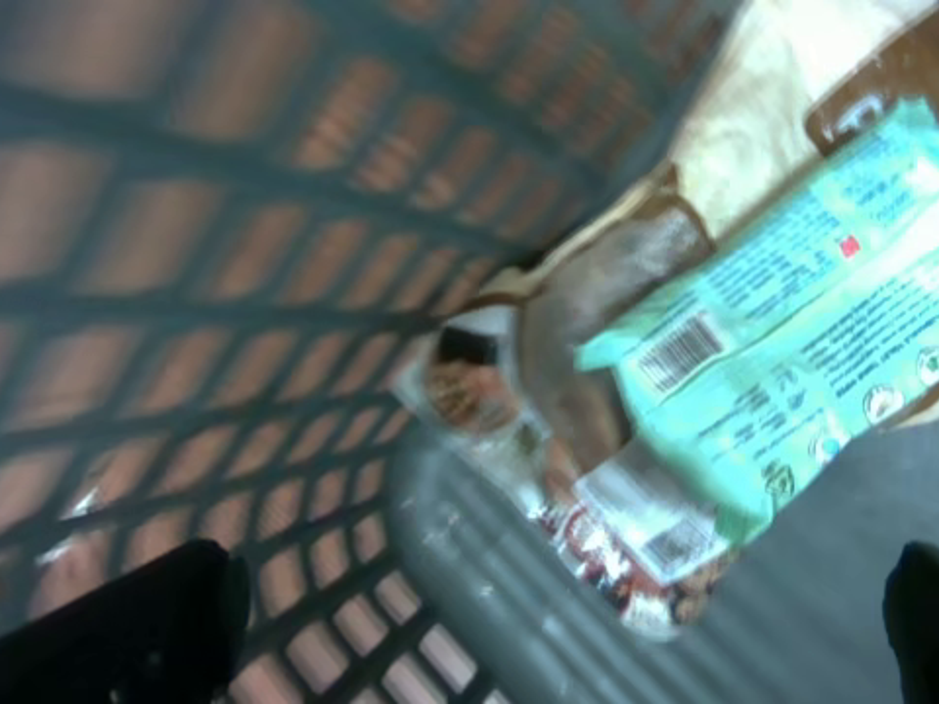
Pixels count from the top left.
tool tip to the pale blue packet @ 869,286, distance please 5.8in from the fingertips.
